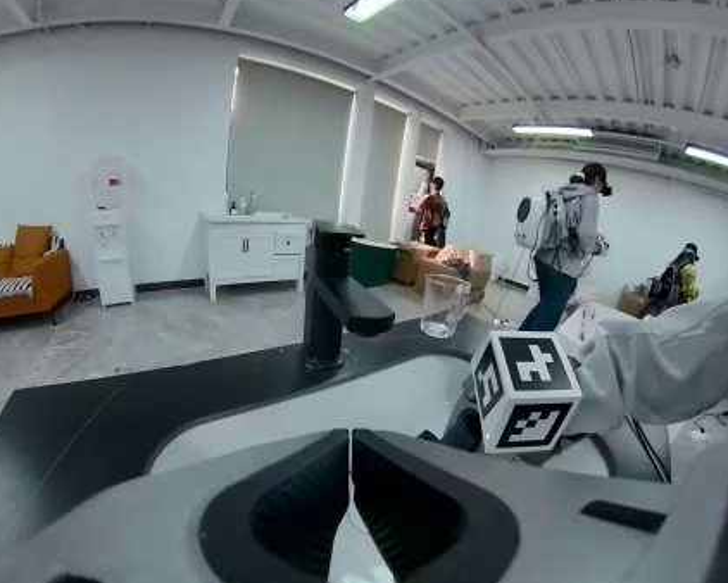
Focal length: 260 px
From where the camera stands, is point (135,175) or point (428,378) closer? Answer in JSON.

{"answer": "point (428,378)"}

Length of the straight line joining point (176,456) and point (159,128)? Report lengths in centimeters. Answer in JSON.

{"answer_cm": 283.6}

Depth reading at point (480,383)? Report lengths in centimeters. Answer in JSON.

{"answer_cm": 22.4}

Now determine: point (311,306) or point (249,200), which is farther from the camera? Answer in JSON.

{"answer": "point (249,200)"}

How far is point (249,200) away from point (480,383)? Report lengths in centimeters. Answer in JSON.

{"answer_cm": 290.3}

Depth estimate for point (176,456), please. Report lengths in centimeters. Answer in JSON.

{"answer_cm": 16.9}

Find the distance between point (159,128) and the camera. Report lengths in centimeters. Answer in JSON.

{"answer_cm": 175.4}

